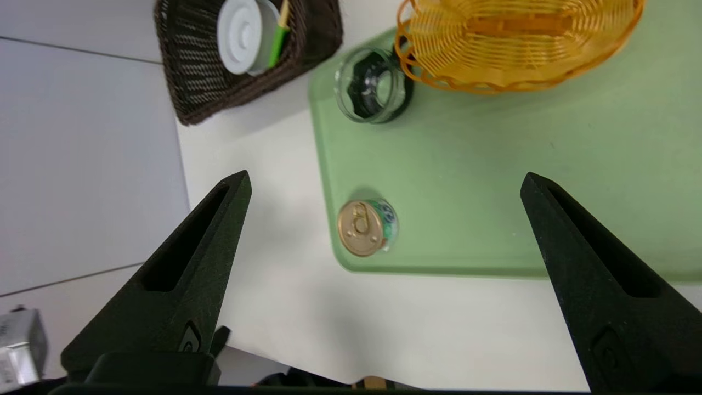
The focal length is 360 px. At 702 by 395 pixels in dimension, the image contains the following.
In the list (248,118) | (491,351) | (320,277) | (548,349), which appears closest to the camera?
(548,349)

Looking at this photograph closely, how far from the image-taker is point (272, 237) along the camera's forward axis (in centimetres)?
57.8

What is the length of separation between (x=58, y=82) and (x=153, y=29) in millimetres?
209

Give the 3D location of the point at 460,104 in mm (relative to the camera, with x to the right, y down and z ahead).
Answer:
(105, -93, 347)

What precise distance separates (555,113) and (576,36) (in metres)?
0.059

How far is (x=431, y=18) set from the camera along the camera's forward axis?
320 mm

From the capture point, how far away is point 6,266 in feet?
1.805

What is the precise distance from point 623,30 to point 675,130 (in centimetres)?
8.0

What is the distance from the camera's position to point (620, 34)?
237 millimetres

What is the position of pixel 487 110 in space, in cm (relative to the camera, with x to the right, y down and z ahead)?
(12.5, -8.3, 33.1)

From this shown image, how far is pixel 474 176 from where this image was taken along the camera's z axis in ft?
1.138

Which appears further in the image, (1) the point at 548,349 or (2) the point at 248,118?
(2) the point at 248,118

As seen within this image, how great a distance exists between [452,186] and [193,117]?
1.206 feet

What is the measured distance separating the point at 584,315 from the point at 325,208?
16.51 inches

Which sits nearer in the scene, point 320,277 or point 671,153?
point 671,153

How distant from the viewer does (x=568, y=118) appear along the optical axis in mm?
290

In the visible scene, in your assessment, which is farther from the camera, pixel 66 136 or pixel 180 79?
pixel 66 136

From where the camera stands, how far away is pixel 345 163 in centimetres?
45.4

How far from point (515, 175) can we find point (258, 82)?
28.4cm

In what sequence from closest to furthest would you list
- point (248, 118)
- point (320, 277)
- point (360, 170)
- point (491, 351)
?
point (491, 351), point (360, 170), point (320, 277), point (248, 118)

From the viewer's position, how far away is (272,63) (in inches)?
19.31

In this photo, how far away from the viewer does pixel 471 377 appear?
1.230ft

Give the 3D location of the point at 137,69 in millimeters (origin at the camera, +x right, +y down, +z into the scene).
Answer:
(-437, -263, 712)
